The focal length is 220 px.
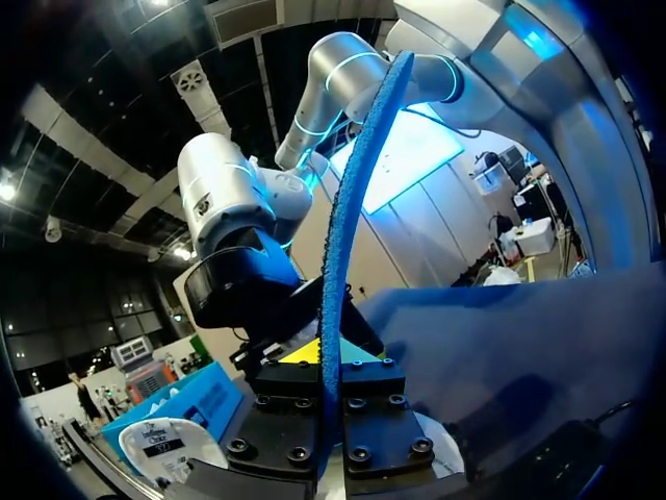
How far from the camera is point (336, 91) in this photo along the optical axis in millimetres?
297

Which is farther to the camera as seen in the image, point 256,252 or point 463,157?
point 463,157

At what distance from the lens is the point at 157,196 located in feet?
13.924

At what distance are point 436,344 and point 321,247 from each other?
6.186 ft

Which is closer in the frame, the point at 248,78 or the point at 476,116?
the point at 476,116

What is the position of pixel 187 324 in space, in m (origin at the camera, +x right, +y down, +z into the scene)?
(-4.227, 2.040, 5.249)

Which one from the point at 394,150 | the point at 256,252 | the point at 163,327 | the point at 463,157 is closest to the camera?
the point at 256,252

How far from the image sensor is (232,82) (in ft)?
10.413

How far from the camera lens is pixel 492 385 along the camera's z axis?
0.152 m

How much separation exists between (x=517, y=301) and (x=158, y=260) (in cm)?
798.1

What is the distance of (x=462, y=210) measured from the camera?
221.2cm

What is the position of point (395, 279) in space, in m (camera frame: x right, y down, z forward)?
(0.640, 0.244, 2.113)

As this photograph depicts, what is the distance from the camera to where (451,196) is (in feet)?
7.260

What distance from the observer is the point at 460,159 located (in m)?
2.323

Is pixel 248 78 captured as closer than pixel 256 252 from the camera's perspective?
No

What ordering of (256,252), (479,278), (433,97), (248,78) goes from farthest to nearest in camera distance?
(248,78), (479,278), (433,97), (256,252)

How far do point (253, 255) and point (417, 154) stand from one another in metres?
1.876

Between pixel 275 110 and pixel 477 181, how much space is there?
15.169ft

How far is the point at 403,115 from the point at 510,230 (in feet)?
5.280

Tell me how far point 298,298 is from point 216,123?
5478mm

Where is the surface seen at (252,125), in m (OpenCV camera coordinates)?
(-1.949, -3.191, 4.496)

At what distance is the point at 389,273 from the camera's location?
2117 millimetres

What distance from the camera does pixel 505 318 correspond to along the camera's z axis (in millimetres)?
233
